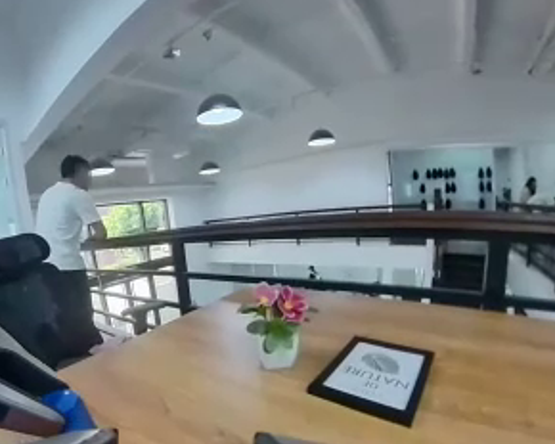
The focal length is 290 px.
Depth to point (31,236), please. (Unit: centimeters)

99.2

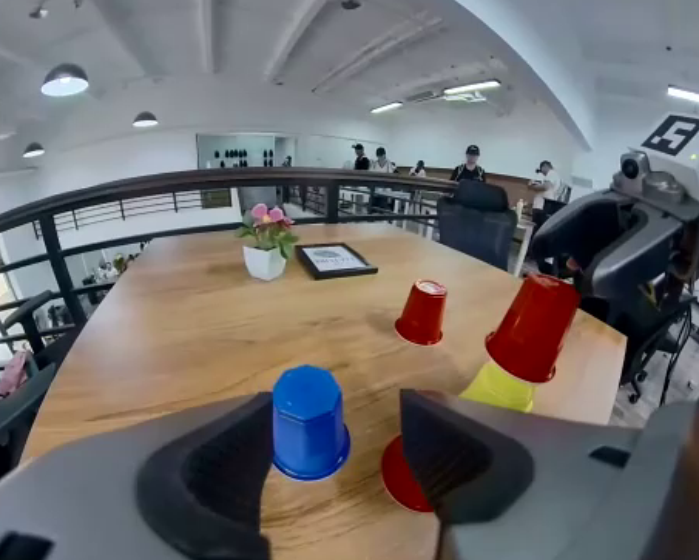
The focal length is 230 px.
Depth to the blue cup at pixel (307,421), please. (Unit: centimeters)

13.1

